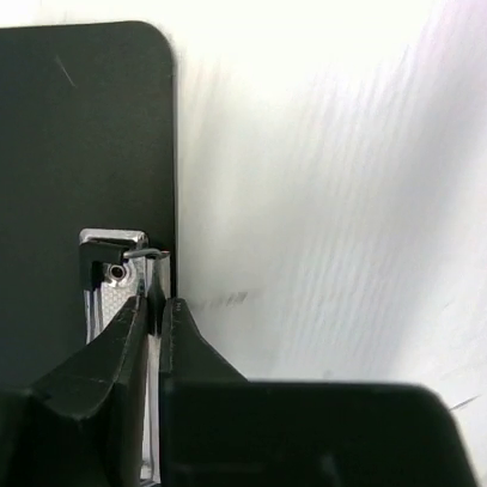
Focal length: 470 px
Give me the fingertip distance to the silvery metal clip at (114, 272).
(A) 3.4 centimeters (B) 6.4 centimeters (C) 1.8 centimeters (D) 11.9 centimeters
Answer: (C)
